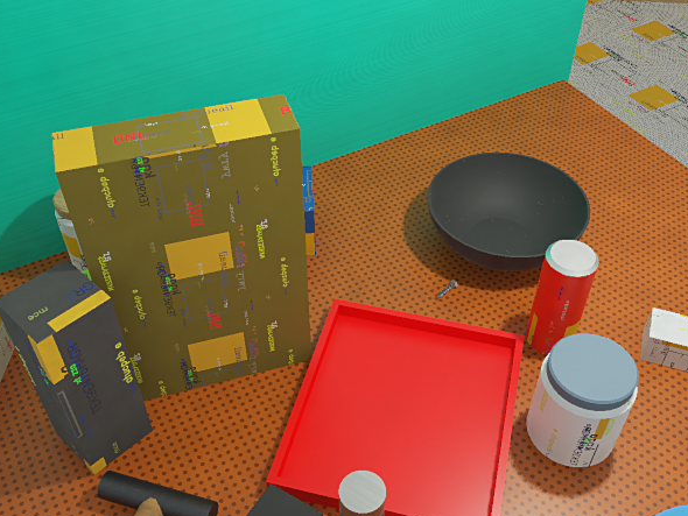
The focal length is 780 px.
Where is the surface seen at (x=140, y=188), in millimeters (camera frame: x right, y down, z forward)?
(-165, -57, 637)

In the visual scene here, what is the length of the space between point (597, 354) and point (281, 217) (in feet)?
1.05

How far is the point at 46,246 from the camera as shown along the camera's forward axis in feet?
3.17

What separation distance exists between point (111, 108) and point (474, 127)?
53.8cm

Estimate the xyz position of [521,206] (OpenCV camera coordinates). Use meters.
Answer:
(0.234, -0.067, 1.024)

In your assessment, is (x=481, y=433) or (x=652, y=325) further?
(x=652, y=325)

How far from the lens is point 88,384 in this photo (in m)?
0.69

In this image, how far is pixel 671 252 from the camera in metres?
0.98

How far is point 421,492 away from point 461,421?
9.3cm

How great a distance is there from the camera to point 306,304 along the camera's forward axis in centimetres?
79.4

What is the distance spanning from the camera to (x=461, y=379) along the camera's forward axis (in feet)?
2.75

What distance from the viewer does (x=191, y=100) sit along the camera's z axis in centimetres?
94.1

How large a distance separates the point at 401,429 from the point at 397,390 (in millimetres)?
48

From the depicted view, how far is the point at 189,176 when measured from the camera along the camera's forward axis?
644 mm

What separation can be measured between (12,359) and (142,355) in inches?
7.42

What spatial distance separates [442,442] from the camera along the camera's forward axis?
781 millimetres

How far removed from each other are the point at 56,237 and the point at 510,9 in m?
0.69

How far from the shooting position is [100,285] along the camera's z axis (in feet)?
2.28

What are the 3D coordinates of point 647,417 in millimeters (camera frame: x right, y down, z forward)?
(316, 166, 804)
